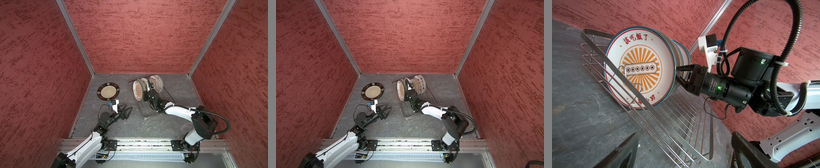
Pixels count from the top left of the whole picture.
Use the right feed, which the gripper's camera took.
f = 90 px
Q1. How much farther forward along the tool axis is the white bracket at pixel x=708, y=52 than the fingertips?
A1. Still 18.2 cm.

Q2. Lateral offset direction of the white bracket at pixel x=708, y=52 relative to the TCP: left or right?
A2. I'm going with right.

